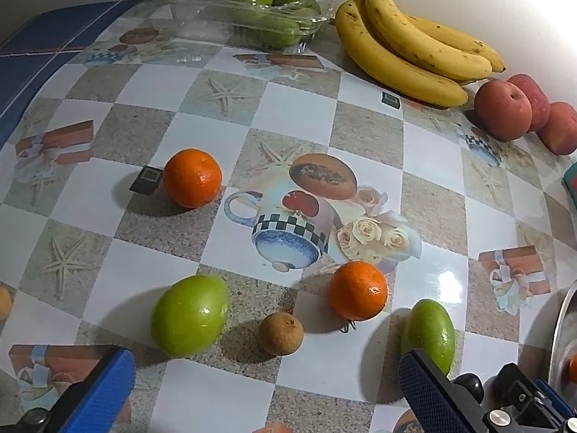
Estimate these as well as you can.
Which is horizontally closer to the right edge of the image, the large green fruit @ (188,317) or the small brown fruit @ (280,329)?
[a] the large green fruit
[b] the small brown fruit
b
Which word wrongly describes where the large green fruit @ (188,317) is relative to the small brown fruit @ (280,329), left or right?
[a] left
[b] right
b
